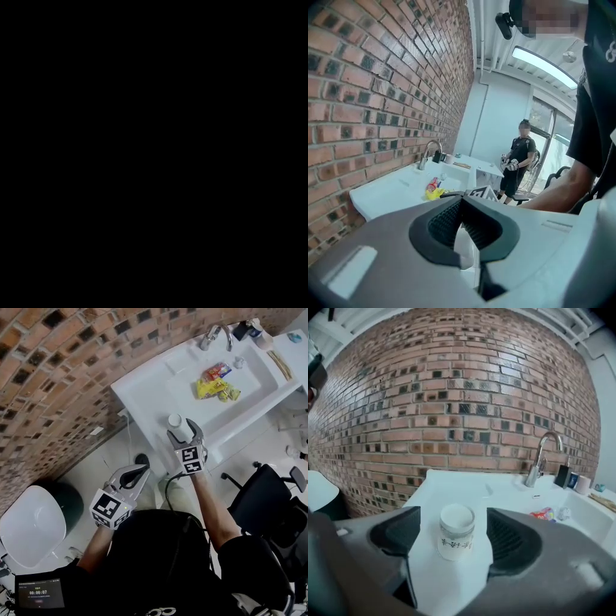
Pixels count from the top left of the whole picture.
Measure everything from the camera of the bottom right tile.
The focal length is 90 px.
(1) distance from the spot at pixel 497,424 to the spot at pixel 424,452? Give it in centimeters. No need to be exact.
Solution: distance from the spot at pixel 497,424 to the spot at pixel 424,452 is roughly 37 centimeters
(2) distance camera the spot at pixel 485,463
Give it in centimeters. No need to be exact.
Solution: From where the picture was taken, the spot at pixel 485,463 is about 43 centimeters away.
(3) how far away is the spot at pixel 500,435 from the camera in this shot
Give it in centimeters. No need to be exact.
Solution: From the viewpoint of this photo, the spot at pixel 500,435 is 40 centimeters away.
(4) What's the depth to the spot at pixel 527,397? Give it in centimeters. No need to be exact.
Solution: In camera coordinates, the spot at pixel 527,397 has a depth of 36 centimeters.
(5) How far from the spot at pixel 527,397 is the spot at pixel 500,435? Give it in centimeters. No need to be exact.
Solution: A string stretched from the spot at pixel 500,435 to the spot at pixel 527,397 would measure 26 centimeters.
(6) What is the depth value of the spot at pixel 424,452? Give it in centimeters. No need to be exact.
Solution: The distance from the camera to the spot at pixel 424,452 is 41 centimeters.
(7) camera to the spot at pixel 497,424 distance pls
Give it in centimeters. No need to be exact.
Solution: The picture puts the spot at pixel 497,424 at a depth of 39 centimeters.
